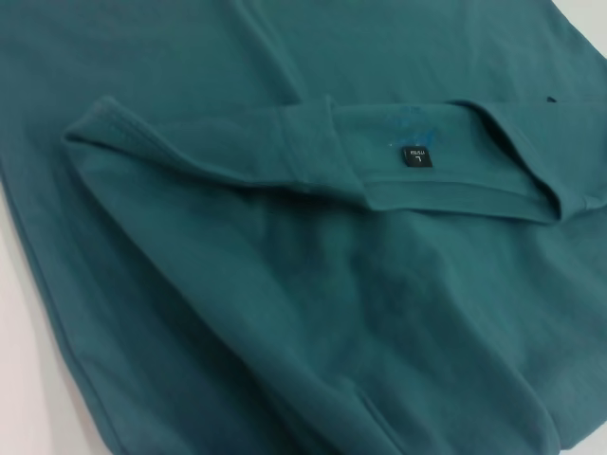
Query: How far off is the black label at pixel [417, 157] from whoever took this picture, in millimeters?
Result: 323 millimeters
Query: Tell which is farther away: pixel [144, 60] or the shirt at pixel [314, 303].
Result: pixel [144, 60]
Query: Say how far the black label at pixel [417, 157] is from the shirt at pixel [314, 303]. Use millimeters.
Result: 120 millimeters
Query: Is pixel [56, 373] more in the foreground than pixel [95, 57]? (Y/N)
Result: Y
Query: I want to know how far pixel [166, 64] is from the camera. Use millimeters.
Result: 306 millimeters
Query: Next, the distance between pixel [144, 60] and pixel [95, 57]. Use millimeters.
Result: 24 millimeters
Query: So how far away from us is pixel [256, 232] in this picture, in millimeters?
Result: 261 millimeters
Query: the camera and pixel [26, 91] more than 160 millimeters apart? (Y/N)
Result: Y
